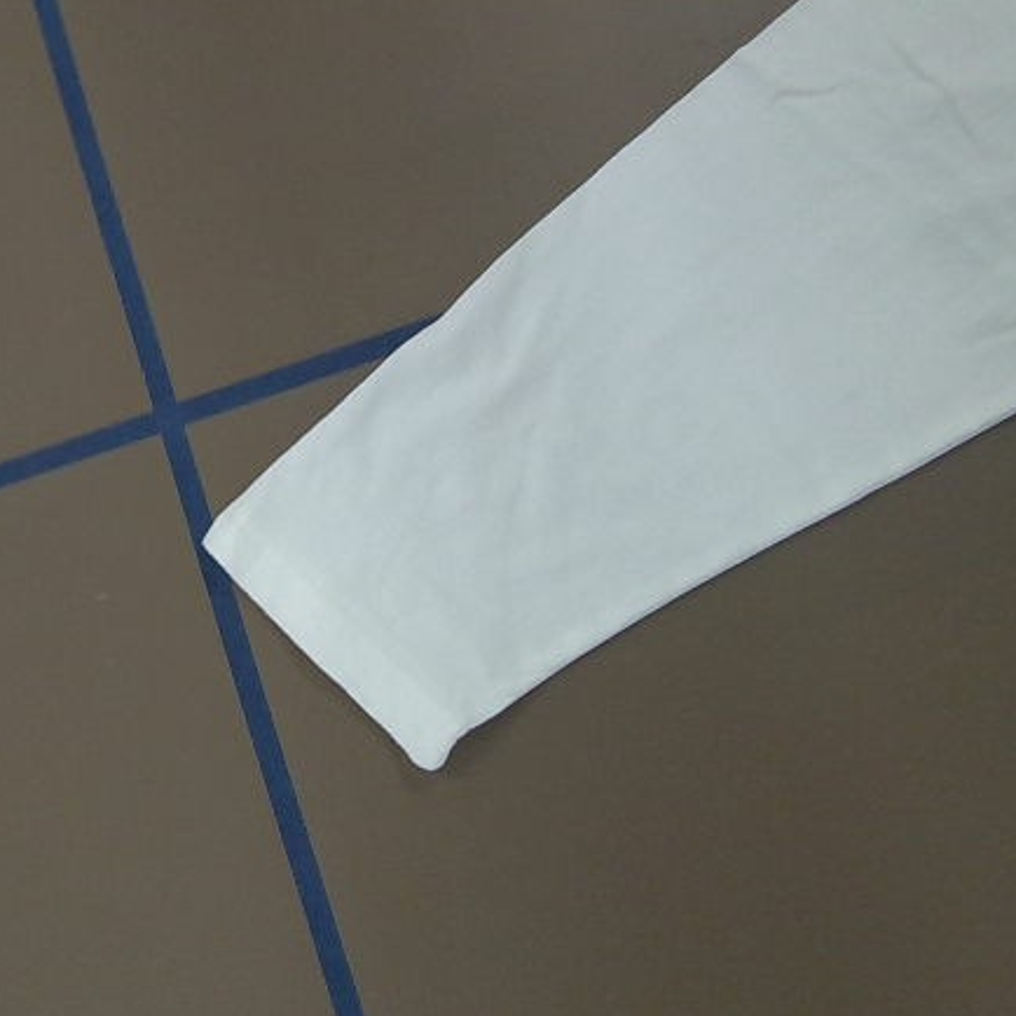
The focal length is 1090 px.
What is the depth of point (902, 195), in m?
0.44
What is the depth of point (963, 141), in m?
0.44
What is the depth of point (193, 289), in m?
0.45
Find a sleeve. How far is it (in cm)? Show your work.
Location: (738, 345)
Edges: (604, 164), (874, 488)
Size in the image = sqrt((874 - 604)^2 + (488 - 164)^2) = 422 px
True size ≈ 16.8 cm
Depth = focal length * true size / size in the image = 1090 * 16.8 / 422 = 43.4 cm
